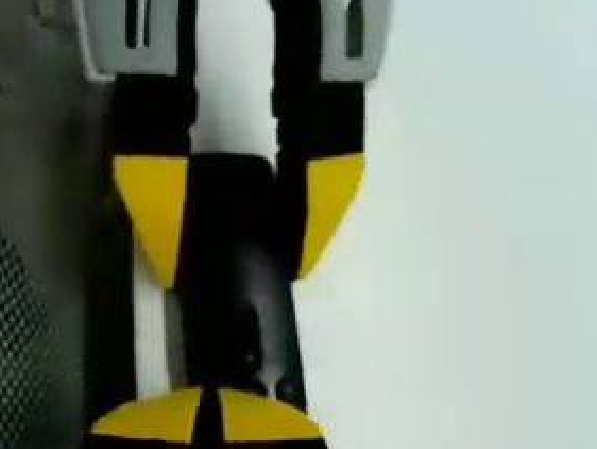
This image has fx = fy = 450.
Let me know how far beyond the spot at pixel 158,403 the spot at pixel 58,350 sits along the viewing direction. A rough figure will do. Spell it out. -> Six centimetres.
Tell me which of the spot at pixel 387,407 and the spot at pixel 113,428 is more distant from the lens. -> The spot at pixel 387,407.
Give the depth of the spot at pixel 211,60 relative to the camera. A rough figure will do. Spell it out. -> Nineteen centimetres.
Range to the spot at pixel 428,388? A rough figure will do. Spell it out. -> Seventeen centimetres.
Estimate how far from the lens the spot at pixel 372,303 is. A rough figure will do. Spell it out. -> Eighteen centimetres.
